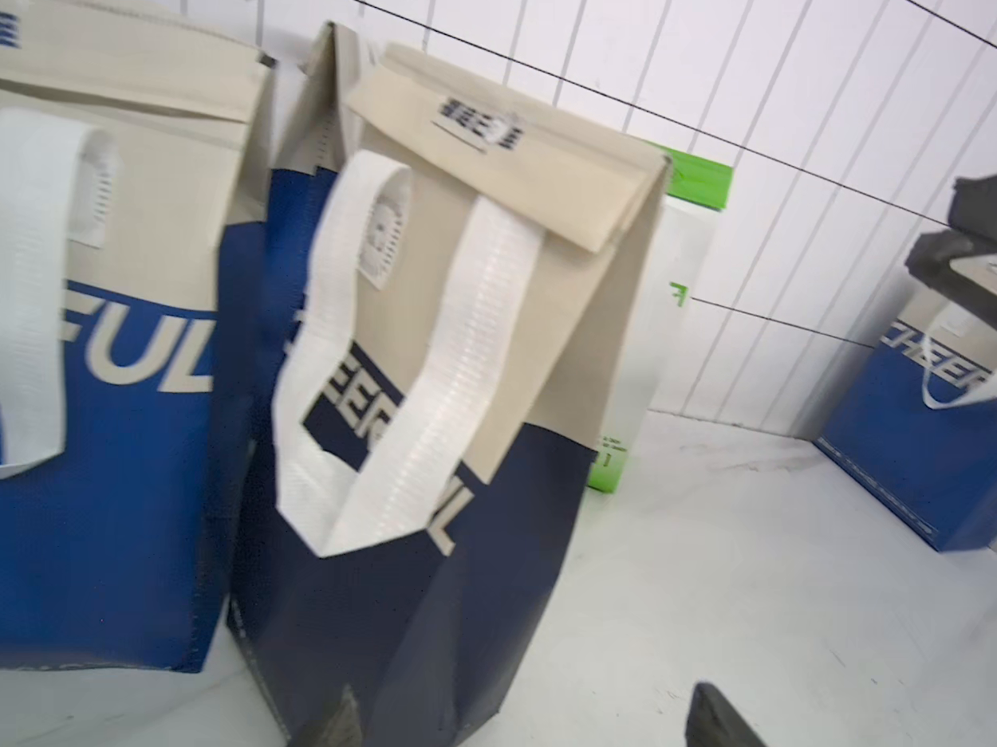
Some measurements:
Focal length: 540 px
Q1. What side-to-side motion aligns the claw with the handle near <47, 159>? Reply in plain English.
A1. In the left-right direction, the handle near <47, 159> is displaced from the claw by 12.8 centimeters to the left.

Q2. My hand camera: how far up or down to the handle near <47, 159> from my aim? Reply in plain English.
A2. In the tool frame, the up-or-down offset from the tool line to the handle near <47, 159> is 7.8 centimeters up.

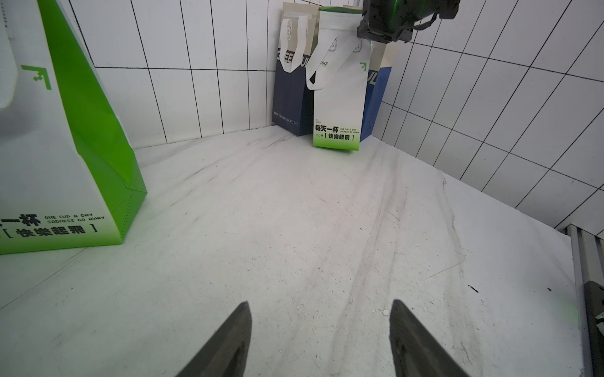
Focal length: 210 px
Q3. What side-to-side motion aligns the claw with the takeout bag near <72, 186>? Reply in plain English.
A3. In the left-right direction, the takeout bag near <72, 186> is displaced from the claw by 24.4 centimeters to the left.

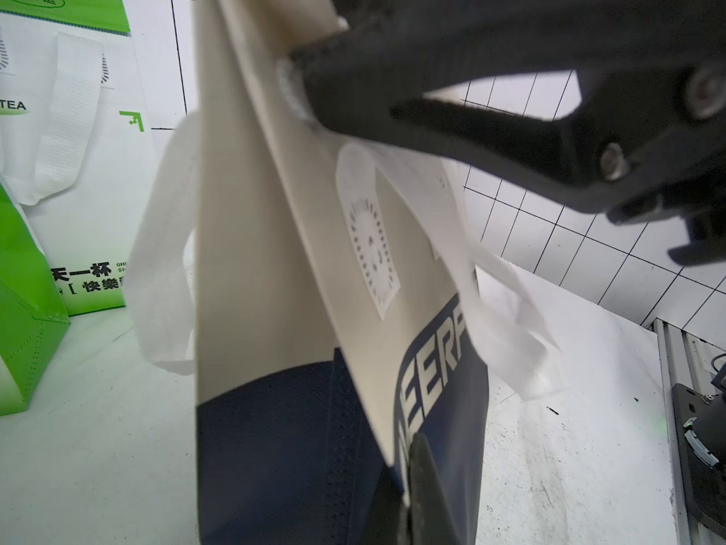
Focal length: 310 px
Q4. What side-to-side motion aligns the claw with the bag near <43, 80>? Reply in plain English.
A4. In the left-right direction, the bag near <43, 80> is displaced from the claw by 27.0 centimeters to the left.

